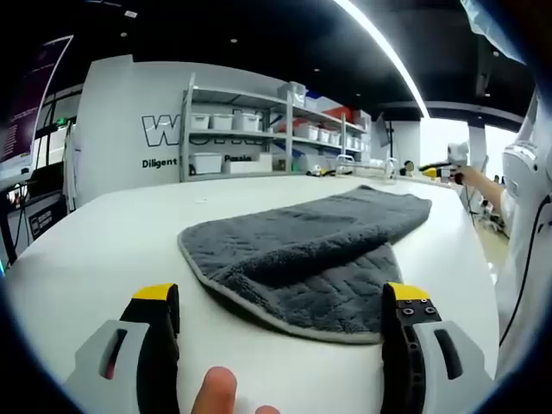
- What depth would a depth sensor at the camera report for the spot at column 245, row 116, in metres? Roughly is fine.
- About 2.2 m
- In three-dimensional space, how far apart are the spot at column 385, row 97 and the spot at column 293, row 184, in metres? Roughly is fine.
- About 4.8 m
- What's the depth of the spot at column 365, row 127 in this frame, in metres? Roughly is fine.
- About 4.3 m
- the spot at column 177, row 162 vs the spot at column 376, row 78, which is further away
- The spot at column 376, row 78
